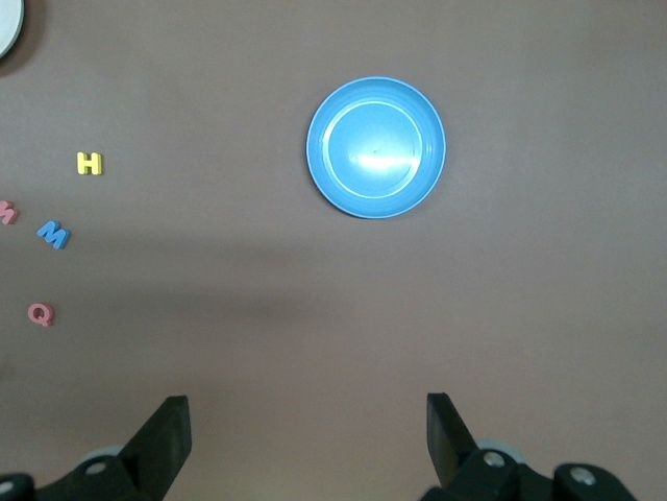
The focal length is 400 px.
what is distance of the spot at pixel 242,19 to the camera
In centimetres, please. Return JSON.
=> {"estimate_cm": 56.9}
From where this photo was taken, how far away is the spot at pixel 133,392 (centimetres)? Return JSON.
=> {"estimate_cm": 63.9}
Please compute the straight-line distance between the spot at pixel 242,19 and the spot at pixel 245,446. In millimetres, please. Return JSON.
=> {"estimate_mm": 651}
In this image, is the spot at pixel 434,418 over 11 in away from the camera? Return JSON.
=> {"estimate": false}
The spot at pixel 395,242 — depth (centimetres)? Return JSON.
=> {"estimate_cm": 61.0}
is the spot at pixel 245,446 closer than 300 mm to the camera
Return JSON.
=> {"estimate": false}
